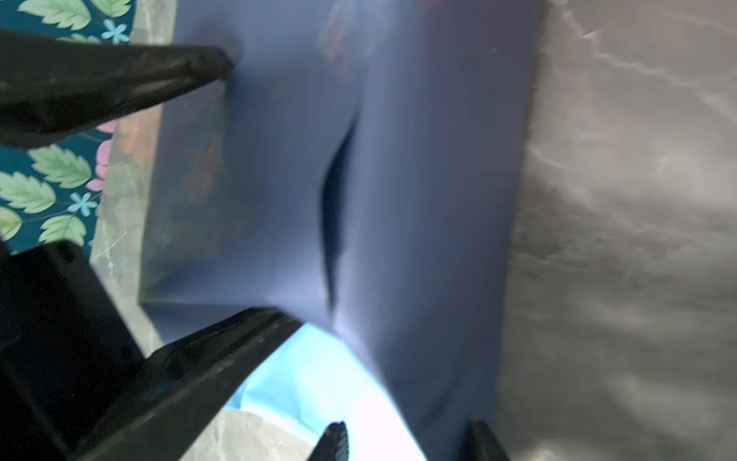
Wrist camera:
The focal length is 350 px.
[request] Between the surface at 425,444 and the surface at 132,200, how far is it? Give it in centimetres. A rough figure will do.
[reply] The distance is about 47 cm.
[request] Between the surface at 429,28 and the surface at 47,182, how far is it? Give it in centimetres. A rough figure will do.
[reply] The distance is about 69 cm.
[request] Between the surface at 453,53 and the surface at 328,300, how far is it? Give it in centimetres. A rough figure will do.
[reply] The distance is about 6 cm.
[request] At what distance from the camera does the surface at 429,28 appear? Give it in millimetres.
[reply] It's roughly 74 mm from the lens.
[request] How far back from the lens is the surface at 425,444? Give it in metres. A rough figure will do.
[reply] It's 0.08 m away.
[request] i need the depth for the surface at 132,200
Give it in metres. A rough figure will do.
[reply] About 0.44 m.
